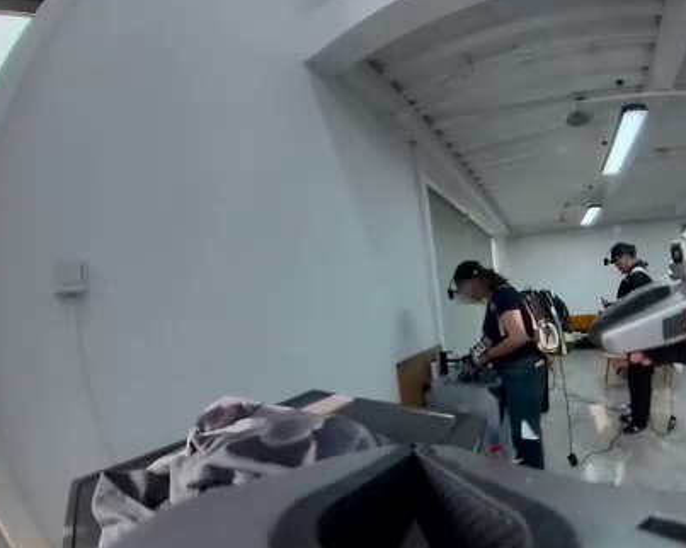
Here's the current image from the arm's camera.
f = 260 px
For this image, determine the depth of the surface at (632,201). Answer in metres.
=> It's 2.503 metres away.
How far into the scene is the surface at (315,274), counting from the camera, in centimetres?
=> The camera is 110.2 centimetres from the surface at (315,274).
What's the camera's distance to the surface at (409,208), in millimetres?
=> Around 1810 millimetres.
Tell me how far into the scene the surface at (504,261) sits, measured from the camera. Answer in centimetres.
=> I'd estimate 396.9 centimetres.
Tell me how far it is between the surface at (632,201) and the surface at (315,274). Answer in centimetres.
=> 502.7 centimetres
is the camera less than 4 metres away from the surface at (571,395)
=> yes
